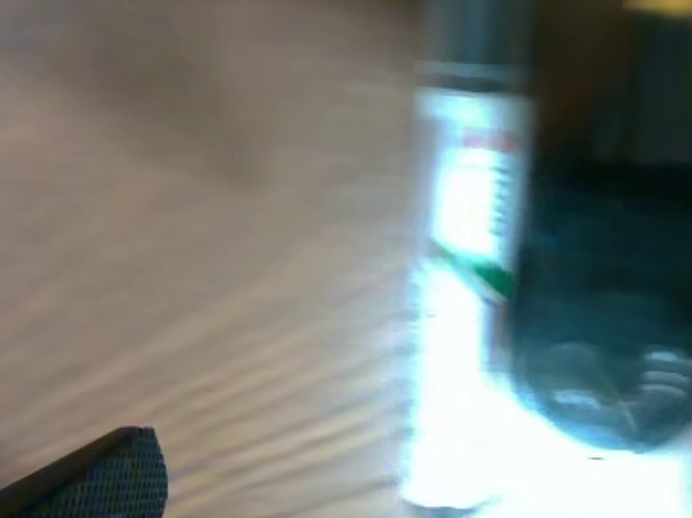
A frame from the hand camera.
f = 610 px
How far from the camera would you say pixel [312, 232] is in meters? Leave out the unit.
0.138

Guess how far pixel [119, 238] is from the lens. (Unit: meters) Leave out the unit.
0.151

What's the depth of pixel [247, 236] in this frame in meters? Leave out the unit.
0.143

